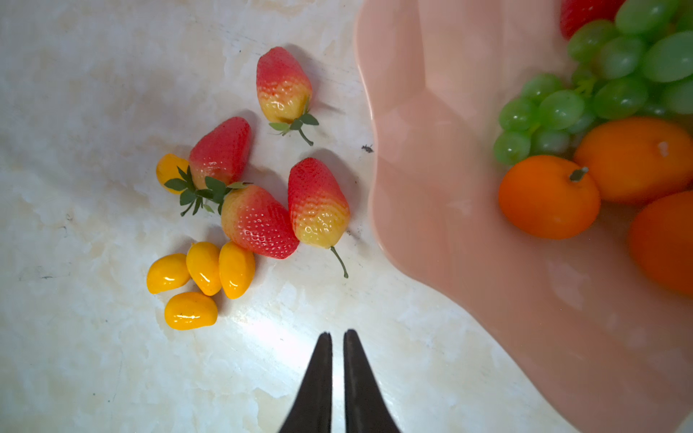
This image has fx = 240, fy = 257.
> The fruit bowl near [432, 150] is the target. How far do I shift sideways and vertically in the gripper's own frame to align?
Move 2.2 in to the right and 2.0 in up.
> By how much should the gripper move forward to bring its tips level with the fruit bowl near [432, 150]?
3.3 in from the fingertips.
